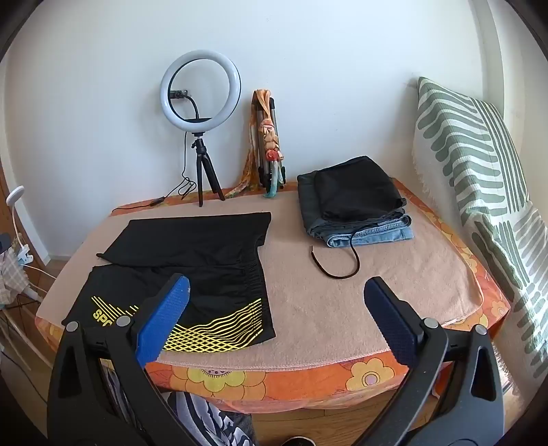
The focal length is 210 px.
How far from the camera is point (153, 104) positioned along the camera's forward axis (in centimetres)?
55.3

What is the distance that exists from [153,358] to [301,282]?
321 millimetres

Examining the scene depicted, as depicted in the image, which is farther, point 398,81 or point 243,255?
point 398,81

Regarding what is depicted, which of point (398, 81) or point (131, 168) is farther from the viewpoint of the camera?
point (131, 168)

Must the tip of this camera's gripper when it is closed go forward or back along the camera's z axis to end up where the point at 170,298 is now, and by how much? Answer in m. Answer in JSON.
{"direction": "back", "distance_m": 0.044}

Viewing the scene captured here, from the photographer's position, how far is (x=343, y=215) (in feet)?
1.350

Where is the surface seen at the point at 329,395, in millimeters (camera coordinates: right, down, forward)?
(68, 225, 191)

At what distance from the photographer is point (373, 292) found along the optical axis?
0.311ft

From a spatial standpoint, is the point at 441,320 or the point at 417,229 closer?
the point at 441,320

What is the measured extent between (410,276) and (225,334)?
1.131ft

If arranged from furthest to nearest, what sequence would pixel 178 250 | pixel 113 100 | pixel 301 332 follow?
1. pixel 113 100
2. pixel 178 250
3. pixel 301 332

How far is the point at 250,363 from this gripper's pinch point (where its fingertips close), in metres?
0.201

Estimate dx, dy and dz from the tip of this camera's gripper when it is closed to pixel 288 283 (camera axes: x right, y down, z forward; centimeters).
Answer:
(2.1, 8.0, 23.4)

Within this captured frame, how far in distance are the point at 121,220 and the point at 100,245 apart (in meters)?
0.148

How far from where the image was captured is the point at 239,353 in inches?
9.92

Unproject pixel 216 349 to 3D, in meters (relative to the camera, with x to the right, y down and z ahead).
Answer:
(-0.084, 0.186, 0.248)

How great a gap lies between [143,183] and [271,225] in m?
0.558

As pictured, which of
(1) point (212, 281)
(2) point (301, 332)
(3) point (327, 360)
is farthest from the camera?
(1) point (212, 281)

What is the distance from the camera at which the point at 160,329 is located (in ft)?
0.232

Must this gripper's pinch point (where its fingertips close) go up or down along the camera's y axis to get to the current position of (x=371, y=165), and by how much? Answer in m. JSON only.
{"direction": "up", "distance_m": 0.173}

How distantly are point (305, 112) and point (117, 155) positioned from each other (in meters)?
0.716

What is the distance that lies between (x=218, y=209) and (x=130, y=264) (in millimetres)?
302

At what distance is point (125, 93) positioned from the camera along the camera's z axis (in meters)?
0.510

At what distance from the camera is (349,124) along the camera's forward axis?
633 millimetres

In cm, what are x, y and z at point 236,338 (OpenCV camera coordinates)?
(-5.7, 17.4, 26.4)

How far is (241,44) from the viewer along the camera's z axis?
480mm

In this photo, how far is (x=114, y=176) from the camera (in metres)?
0.667
